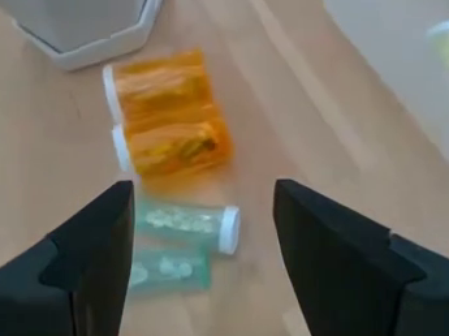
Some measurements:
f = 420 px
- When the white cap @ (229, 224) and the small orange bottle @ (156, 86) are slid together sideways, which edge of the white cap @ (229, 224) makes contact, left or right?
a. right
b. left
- b
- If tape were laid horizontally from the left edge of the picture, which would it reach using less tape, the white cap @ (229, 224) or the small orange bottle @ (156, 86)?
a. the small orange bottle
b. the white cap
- a
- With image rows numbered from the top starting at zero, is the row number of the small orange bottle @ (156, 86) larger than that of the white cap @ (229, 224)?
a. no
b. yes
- a
